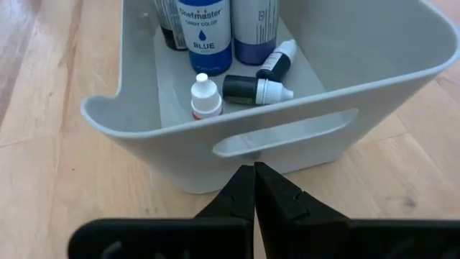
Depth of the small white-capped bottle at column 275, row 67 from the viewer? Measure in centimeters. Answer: 16.8
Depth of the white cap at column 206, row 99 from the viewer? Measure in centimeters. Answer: 12.8
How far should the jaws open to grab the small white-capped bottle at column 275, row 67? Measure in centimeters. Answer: 1.7
